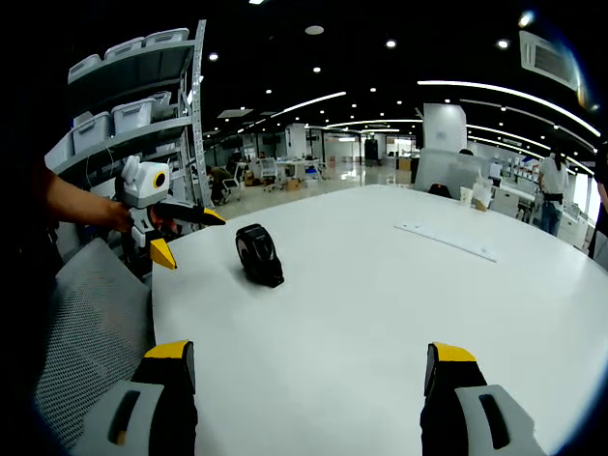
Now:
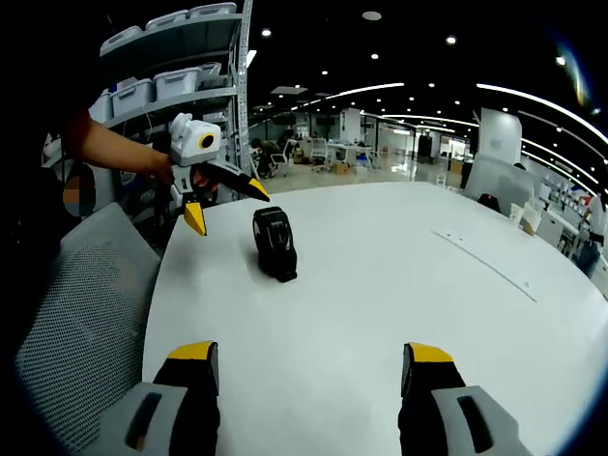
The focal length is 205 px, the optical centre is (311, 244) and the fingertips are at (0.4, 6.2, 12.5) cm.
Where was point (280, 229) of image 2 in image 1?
[265, 241]
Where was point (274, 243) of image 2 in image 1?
[261, 255]
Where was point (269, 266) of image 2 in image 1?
[257, 275]
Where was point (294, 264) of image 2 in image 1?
[280, 270]
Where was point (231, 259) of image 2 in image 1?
[219, 276]
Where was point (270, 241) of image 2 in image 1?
[257, 253]
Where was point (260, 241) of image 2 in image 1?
[247, 255]
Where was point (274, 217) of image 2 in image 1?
[256, 233]
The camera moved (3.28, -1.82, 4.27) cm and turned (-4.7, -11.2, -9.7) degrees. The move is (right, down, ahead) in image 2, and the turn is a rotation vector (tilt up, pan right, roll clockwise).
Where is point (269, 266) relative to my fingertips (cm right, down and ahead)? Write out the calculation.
In image 1: (257, 275)
Lens distortion: small
Corrected for the turn = (257, 275) rotated by (4.7, 11.2, 9.7) degrees = (295, 251)
Parallax in x = 295 - 269 = 26 px
Pixels from centre = 295 - 311 = -16 px
Depth = (focal length × move right - pixels from centre × move ahead) / parallax = (205 × 3.28 - (-16) × 4.27) / 26 = (672.4 - (-68.32)) / 26 = 740.72 / 26 = 28.5 cm
Right of the camera ≈ -6.0 cm
Down from the camera ≈ 3.1 cm
Offset = (right, down, depth) - fingertips = (-6.0, 3.1, 28.5) - (0.4, 6.2, 12.5) = (-6.4, -3.1, 16.0) cm
Between the fingers? no
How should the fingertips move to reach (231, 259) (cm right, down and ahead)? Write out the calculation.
In image 1: (219, 276)
Lens distortion: too large to triangulate
Depth ≈ 32.5 cm
Right of the camera ≈ -13.4 cm
Down from the camera ≈ 2.5 cm
Offset = (right, down, depth) - fingertips = (-13.4, 2.5, 32.5) - (0.4, 6.2, 12.5) = (-13.8, -3.7, 20.0) cm
Between the fingers? no
